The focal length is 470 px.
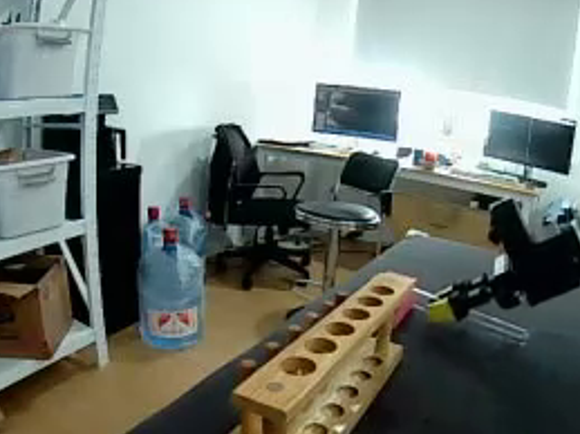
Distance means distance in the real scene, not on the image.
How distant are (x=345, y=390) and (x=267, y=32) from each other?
281.9cm

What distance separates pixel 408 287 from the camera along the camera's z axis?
419mm

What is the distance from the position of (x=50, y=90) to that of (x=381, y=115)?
2.07m

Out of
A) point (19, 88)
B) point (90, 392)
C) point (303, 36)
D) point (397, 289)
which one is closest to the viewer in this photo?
point (397, 289)

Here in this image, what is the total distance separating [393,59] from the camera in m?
2.95

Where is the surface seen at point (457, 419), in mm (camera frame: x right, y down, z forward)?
(139, 168, 349)

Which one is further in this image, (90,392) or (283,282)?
(283,282)

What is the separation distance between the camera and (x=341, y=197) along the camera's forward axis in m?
2.23

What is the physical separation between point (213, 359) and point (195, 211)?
1.12 meters

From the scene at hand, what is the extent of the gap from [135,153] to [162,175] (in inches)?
8.95

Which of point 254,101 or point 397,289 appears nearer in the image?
point 397,289

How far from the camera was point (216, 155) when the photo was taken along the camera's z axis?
252.8 cm

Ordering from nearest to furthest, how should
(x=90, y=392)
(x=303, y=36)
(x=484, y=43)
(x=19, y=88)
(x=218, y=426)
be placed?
1. (x=218, y=426)
2. (x=19, y=88)
3. (x=90, y=392)
4. (x=484, y=43)
5. (x=303, y=36)

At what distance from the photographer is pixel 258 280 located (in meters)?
2.63

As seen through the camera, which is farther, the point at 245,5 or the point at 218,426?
the point at 245,5

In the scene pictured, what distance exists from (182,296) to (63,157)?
734mm

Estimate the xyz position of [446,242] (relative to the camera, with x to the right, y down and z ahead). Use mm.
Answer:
(316, 48, 918)

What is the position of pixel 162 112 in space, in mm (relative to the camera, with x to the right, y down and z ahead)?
(-660, -545, 2339)

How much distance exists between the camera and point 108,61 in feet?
6.51

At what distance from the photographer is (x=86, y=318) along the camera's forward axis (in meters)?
1.76

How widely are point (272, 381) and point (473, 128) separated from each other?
9.201ft

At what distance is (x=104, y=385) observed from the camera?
155.0 centimetres

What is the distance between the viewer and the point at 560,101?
94.37 inches
